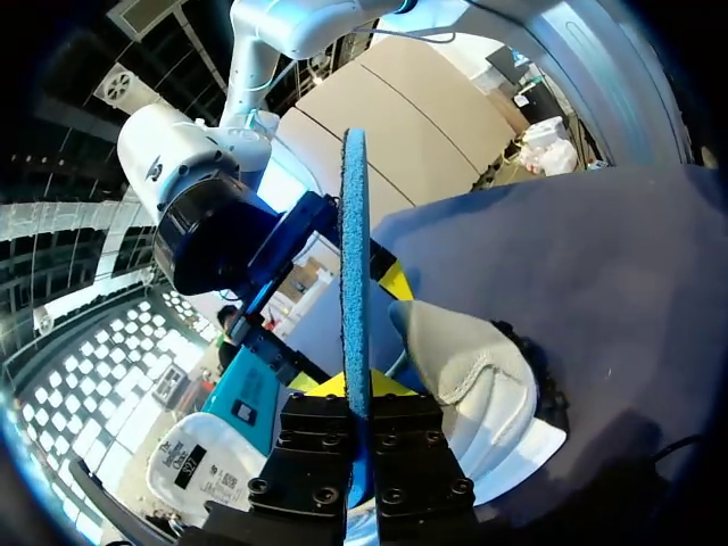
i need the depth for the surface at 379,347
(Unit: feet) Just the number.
1.1
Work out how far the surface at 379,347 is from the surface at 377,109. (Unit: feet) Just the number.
7.4
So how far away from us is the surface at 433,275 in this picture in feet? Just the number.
1.1
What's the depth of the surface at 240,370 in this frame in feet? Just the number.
1.7
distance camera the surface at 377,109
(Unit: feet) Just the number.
6.0
